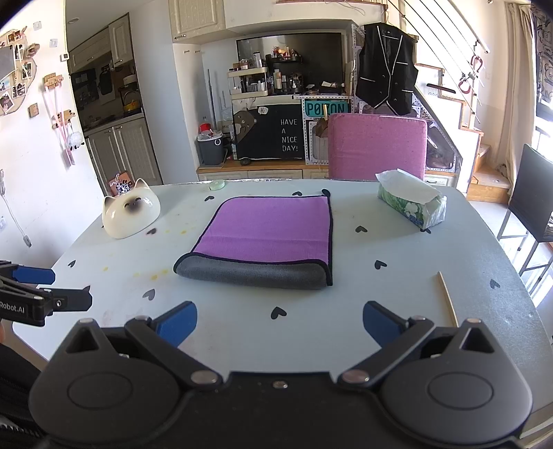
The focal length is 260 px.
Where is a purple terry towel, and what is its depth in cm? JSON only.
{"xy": [258, 240], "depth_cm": 54.1}
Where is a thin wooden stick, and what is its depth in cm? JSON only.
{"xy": [450, 304], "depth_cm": 35.9}
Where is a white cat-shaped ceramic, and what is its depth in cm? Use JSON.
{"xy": [129, 212], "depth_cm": 57.8}
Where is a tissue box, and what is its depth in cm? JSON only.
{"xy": [410, 195], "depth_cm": 53.2}
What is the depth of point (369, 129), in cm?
161.7
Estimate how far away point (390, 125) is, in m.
1.581
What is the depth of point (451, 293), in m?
0.382
